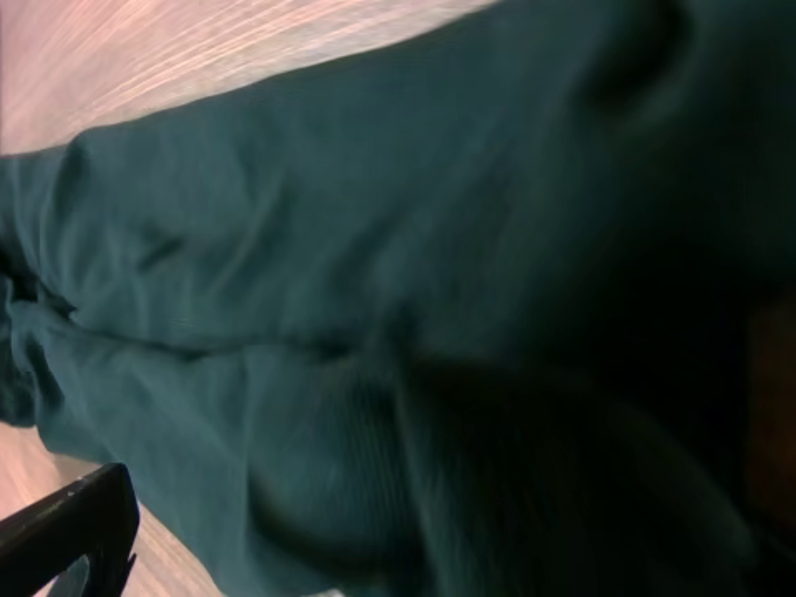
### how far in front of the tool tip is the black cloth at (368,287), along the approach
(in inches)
The along-axis distance from the fingertips to the black cloth at (368,287) works out to 2.5in.

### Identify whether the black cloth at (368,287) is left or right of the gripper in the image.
Measured against the claw, the black cloth at (368,287) lies left.

